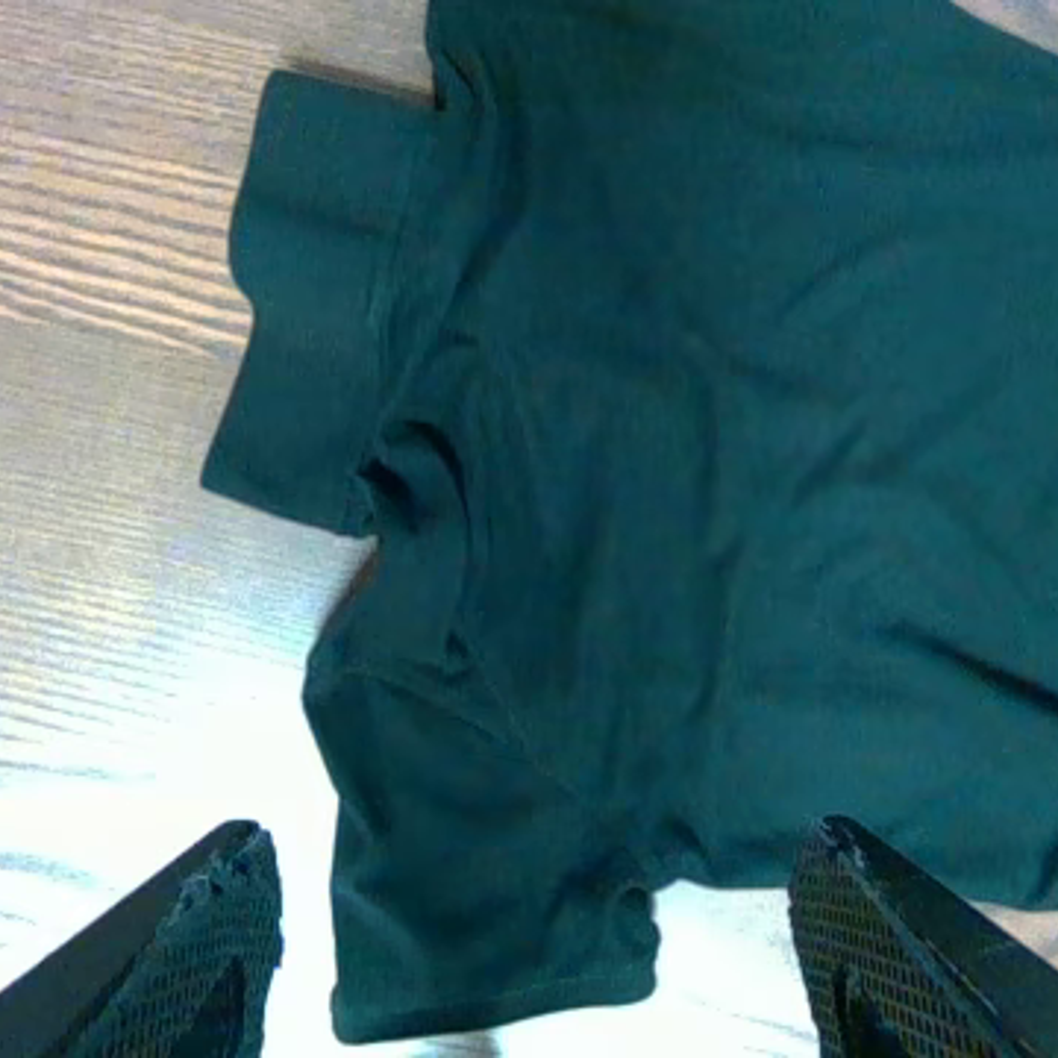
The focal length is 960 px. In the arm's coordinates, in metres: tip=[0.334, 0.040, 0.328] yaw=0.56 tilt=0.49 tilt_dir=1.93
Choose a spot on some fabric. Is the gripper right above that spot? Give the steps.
Fabric: pixel (862, 377)
Going straight down, the gripper lands at: (454, 620)
Offset right in the picture: about 0.189 m
Offset up in the picture: about 0.113 m
Picture right, in the arm's axes = (cos(yaw), sin(yaw)) = (cos(0.56), sin(0.56)) = (0.847, 0.531)
Picture up, in the arm's axes = (-sin(yaw), cos(yaw)) = (-0.531, 0.847)
Move = offset right * picture right + offset up * picture up = 0.189 * (0.847, 0.531) + 0.113 * (-0.531, 0.847) = (0.100, 0.196) m
Target = tip + move = (0.334, 0.040) + (0.100, 0.196) = (0.434, 0.236) m
Distance to move = sqrt(0.100^2 + 0.196^2) = 0.220 m
Lined up (within 0.02 m)? 0.220 >= 0.02, so no
